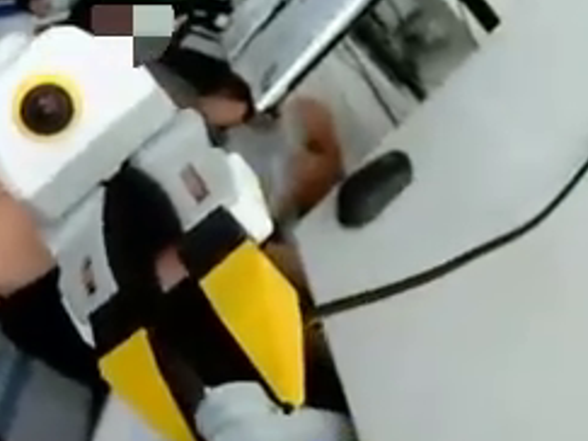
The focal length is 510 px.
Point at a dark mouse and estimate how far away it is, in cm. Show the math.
Position in the image: (364, 197)
Opposite edges: (339, 219), (402, 156)
Apparent span = sqrt((402 - 339)^2 + (219 - 156)^2) = 89 px
Physical span: about 9.5 cm
Distance = focal length * physical span / apparent span = 510 * 9.5 / 89 = 54.4 cm
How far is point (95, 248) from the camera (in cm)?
18.8
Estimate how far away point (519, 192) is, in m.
0.372
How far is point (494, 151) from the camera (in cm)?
42.7
